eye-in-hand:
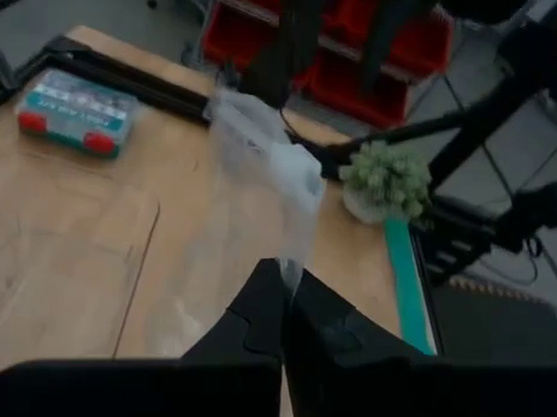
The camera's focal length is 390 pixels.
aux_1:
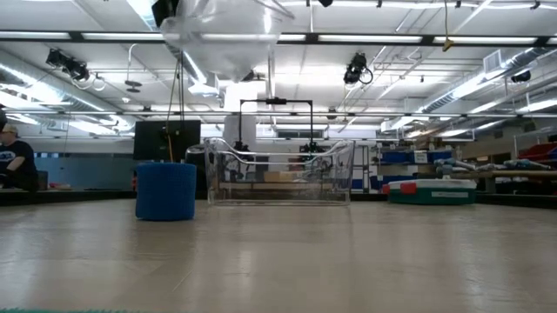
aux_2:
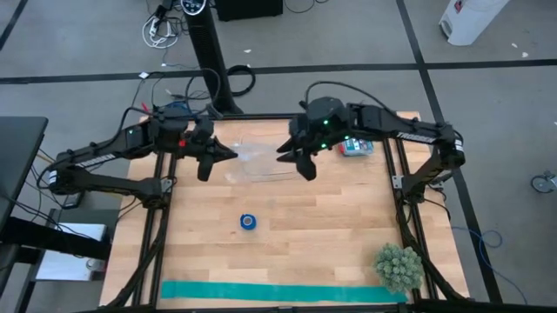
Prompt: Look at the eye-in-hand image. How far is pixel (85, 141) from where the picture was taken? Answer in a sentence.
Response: The z-distance from the camera to pixel (85, 141) is 52 centimeters.

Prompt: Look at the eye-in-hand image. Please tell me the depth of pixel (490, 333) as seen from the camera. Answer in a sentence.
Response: The image puts pixel (490, 333) at a depth of 183 centimeters.

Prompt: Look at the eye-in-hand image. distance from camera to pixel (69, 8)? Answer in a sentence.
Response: The distance from the camera to pixel (69, 8) comes out to 235 centimeters.

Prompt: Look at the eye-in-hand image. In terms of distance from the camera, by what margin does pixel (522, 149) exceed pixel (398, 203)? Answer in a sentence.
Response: The difference in camera distance, pixel (522, 149) minus pixel (398, 203), is 309 centimeters.

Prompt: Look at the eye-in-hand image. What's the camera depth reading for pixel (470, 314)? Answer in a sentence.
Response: Pixel (470, 314) sits 187 centimeters from the camera.

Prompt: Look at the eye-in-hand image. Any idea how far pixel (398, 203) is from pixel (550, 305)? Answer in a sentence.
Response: The distance of pixel (398, 203) from pixel (550, 305) is about 207 centimeters.

